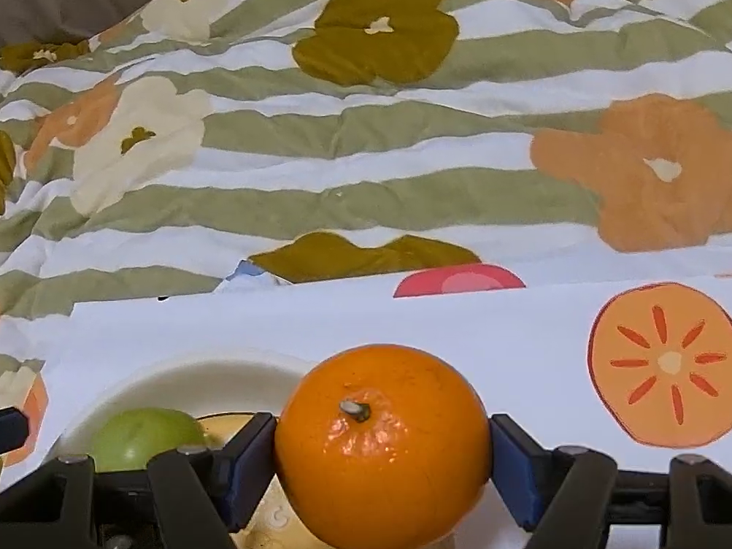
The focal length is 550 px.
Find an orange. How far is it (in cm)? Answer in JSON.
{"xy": [382, 437], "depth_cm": 11.5}
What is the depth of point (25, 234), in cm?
70.9
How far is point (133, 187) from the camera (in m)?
0.69
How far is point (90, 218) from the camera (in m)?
0.69
